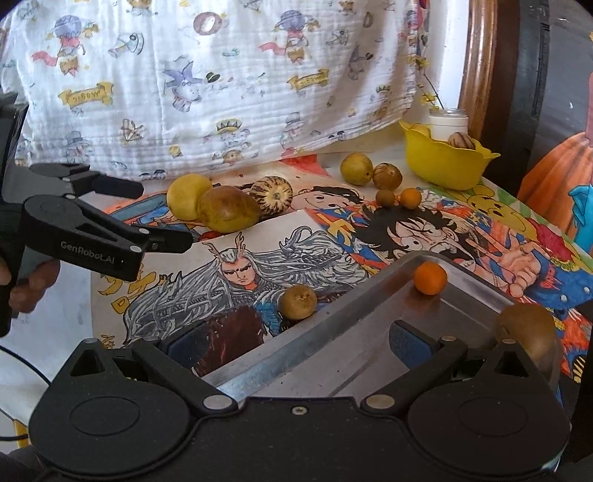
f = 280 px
Trimming the picture from its right side, which would disappear sooner: the kiwi at (297, 305) or the orange fruit at (429, 275)? -> The orange fruit.
If the kiwi at (297, 305) were pushed straight toward the orange fruit at (429, 275), which way would it move from the camera's view, left or right? -> Right.
